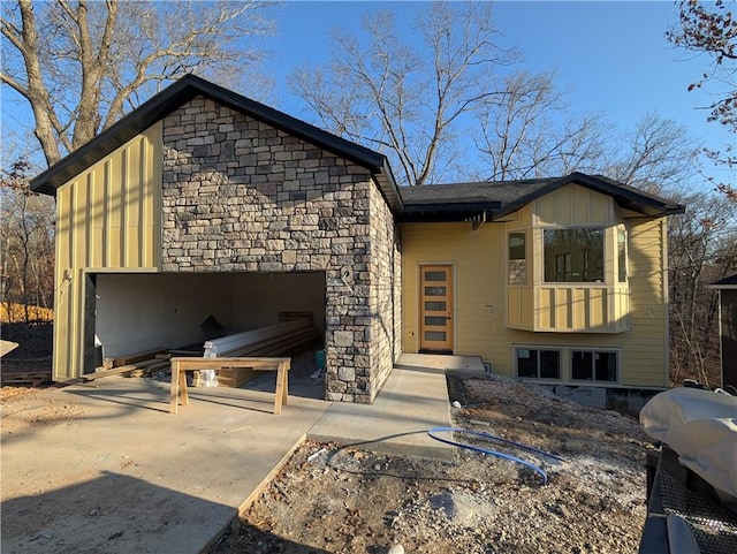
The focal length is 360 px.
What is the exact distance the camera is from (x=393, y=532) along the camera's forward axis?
266 cm

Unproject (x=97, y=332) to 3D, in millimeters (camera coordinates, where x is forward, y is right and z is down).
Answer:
(6820, -5072, 1034)

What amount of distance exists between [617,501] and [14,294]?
1992cm

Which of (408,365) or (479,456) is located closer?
(479,456)

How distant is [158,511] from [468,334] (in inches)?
279

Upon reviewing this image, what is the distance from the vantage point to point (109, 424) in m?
4.47

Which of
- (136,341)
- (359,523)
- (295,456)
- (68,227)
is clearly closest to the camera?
(359,523)

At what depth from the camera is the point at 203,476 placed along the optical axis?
3.22 meters

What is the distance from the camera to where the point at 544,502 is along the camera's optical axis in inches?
120

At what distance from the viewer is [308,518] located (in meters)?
2.81

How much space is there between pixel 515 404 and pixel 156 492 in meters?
4.98

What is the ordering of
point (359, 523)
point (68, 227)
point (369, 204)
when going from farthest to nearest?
point (68, 227) → point (369, 204) → point (359, 523)

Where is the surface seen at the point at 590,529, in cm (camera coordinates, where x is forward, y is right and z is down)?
(273, 166, 189)

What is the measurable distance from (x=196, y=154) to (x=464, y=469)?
5.86 m

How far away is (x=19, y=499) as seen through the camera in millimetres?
2854

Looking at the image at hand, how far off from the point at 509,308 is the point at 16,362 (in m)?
11.9

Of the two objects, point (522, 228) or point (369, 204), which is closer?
point (369, 204)

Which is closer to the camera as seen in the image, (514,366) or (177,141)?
(177,141)

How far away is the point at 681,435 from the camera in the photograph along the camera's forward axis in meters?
1.64

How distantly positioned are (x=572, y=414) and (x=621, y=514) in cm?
286

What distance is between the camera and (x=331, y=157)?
213 inches

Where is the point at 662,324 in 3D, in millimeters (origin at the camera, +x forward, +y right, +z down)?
(7848, 6331, 1016)

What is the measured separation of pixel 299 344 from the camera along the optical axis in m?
9.73
